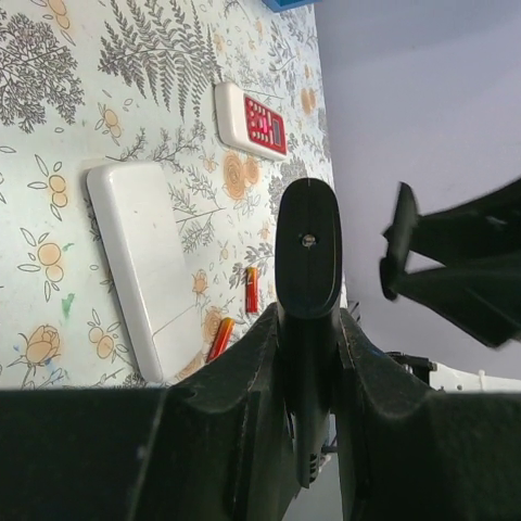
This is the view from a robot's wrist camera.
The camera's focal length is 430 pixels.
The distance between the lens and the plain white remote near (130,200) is 24.0 centimeters.
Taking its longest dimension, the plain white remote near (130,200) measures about 13.1 centimeters.
